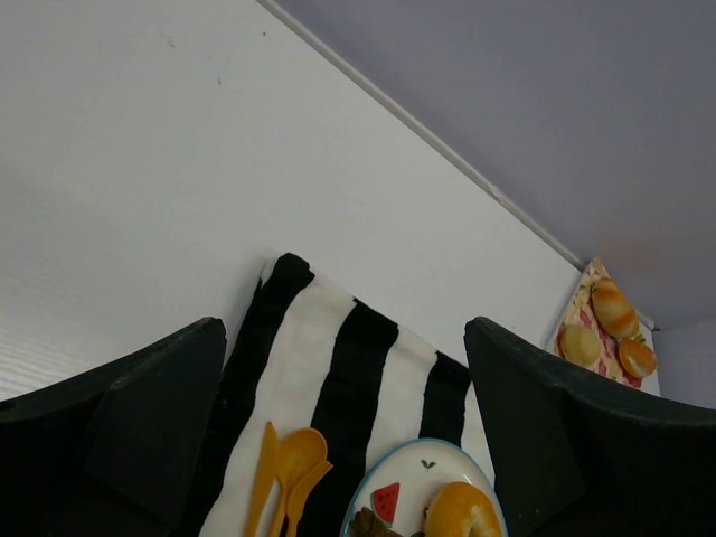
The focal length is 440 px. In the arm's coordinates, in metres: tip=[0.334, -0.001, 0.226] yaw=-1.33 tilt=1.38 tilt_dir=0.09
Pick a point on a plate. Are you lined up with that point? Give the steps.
Plate: pixel (423, 464)
Where the gripper would land if lowered straight down: (176, 400)
Gap right in the image ≈ 0.228 m
Gap up in the image ≈ -0.037 m
Image right, in the arm's axes = (cos(yaw), sin(yaw)) = (cos(-1.33), sin(-1.33)) = (0.238, -0.971)
Image up, in the arm's axes = (-sin(yaw), cos(yaw)) = (0.971, 0.238)
Move = gap right × image right + gap up × image up = 0.228 × (0.238, -0.971) + (-0.037) × (0.971, 0.238) = (0.018, -0.230) m
Goal = tip + move = (0.334, -0.001) + (0.018, -0.230) = (0.352, -0.231) m
Length of the move = √(0.018² + (-0.230)²) = 0.231 m
Lined up (within 0.02 m)? 0.231 ≥ 0.02, so no
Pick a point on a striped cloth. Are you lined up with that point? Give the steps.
Striped cloth: pixel (319, 360)
Where the gripper would land if lowered straight down: (176, 400)
Gap right in the image ≈ 0.110 m
Gap up in the image ≈ 0.043 m
Image right, in the arm's axes = (cos(yaw), sin(yaw)) = (cos(-1.33), sin(-1.33)) = (0.238, -0.971)
Image up, in the arm's axes = (-sin(yaw), cos(yaw)) = (0.971, 0.238)
Move = gap right × image right + gap up × image up = 0.110 × (0.238, -0.971) + 0.043 × (0.971, 0.238) = (0.068, -0.097) m
Goal = tip + move = (0.334, -0.001) + (0.068, -0.097) = (0.402, -0.098) m
Length of the move = √(0.068² + (-0.097)²) = 0.118 m
Lined up (within 0.02 m)? 0.118 ≥ 0.02, so no
